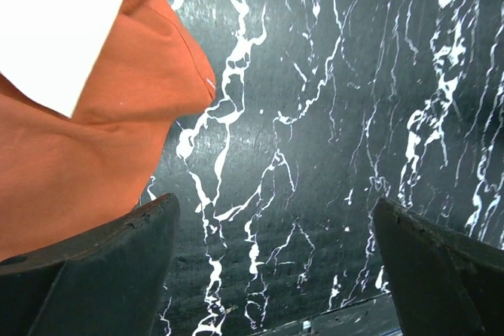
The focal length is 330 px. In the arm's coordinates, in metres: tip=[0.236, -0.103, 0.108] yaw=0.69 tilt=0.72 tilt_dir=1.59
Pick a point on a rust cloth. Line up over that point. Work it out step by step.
Rust cloth: at (59, 169)
Going straight down, the gripper lands at: (212, 148)
Offset right in the image: about -0.087 m
Offset up in the image: about 0.009 m, after correcting for the viewing angle (in raw pixels, the point is below the landing spot)
Image right, in the arm's axes = (cos(yaw), sin(yaw)) = (cos(0.69), sin(0.69)) = (0.771, 0.637)
Image up, in the arm's axes = (-sin(yaw), cos(yaw)) = (-0.637, 0.771)
Move = offset right * image right + offset up * image up = -0.087 * (0.771, 0.637) + 0.009 * (-0.637, 0.771) = (-0.073, -0.048) m
New position = tip + move = (0.236, -0.103) + (-0.073, -0.048) = (0.163, -0.151) m
Length of the move = sqrt((-0.073)^2 + (-0.048)^2) = 0.087 m
Lined up before moving (within 0.02 m)? 0.087 >= 0.02, so no
